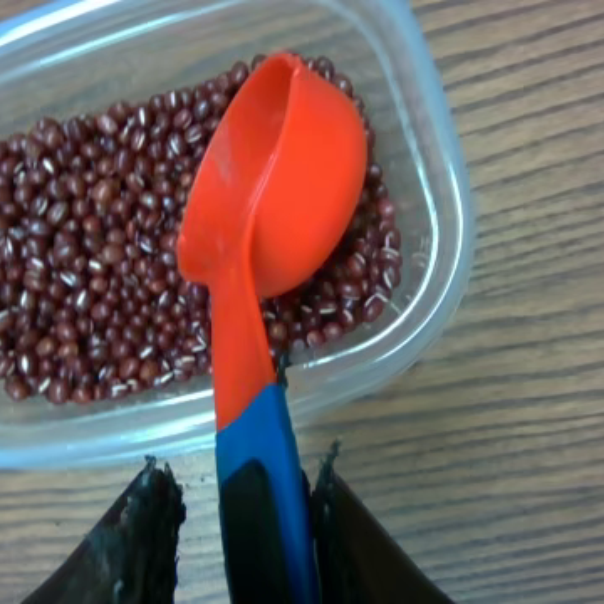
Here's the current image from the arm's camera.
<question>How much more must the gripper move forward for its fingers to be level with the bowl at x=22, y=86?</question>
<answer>approx. 100 mm</answer>
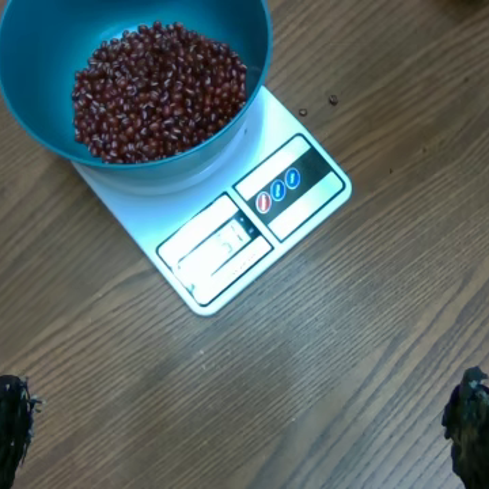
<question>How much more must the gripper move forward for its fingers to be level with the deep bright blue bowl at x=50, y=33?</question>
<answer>approx. 265 mm</answer>
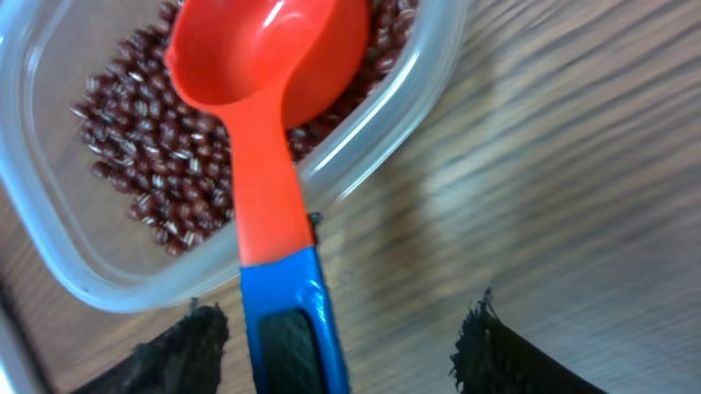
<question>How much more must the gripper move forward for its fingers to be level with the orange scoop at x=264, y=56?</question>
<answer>approx. 67 mm</answer>
